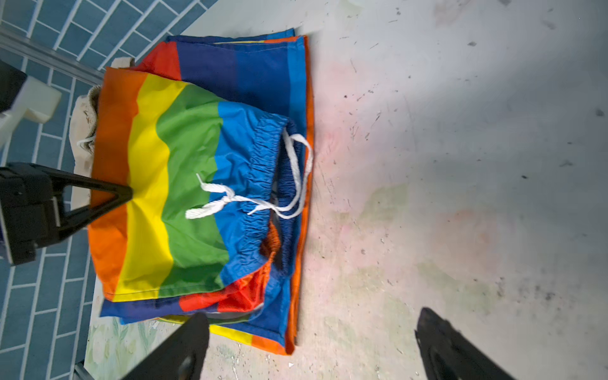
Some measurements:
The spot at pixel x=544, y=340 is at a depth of 5 inches.
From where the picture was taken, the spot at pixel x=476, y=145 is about 6 inches away.
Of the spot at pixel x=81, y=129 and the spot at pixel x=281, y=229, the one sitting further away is the spot at pixel x=81, y=129.
